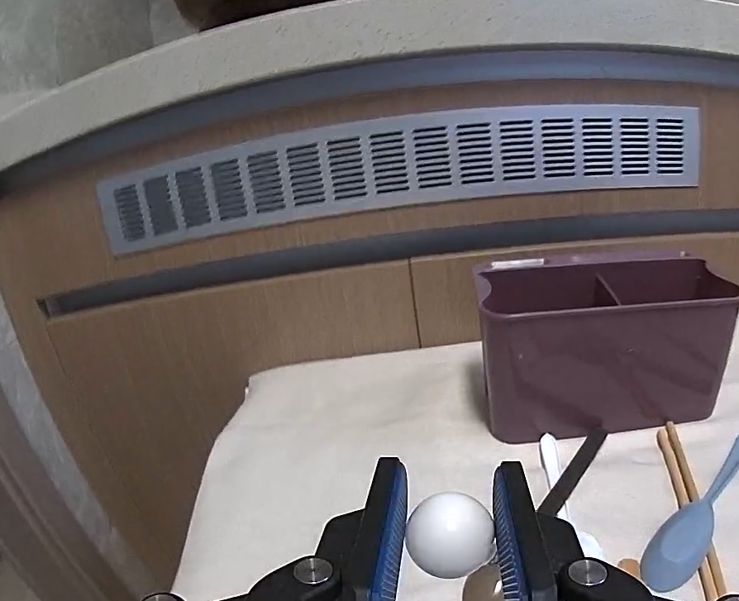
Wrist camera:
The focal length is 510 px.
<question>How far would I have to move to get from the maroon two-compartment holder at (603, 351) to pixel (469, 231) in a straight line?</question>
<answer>about 199 millimeters</answer>
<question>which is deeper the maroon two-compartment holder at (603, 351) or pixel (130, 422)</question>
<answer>pixel (130, 422)</answer>
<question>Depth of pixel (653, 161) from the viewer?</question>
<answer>about 410 millimeters</answer>
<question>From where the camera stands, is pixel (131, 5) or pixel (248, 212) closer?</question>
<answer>pixel (248, 212)</answer>
